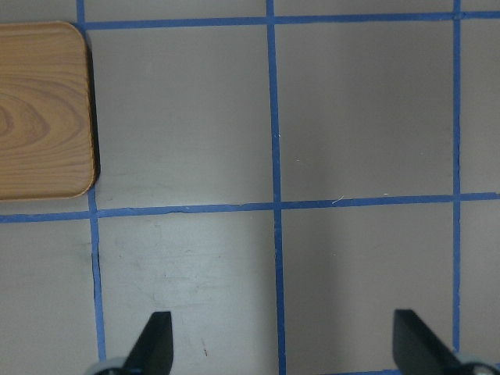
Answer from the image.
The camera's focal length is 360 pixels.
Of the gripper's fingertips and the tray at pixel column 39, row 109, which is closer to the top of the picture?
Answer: The tray at pixel column 39, row 109 is nearer the top of the picture than the gripper's fingertips.
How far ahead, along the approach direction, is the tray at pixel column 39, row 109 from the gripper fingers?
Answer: About 12.5 in, forward only.
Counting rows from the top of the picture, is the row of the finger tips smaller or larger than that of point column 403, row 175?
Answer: The row number is larger for the finger tips.
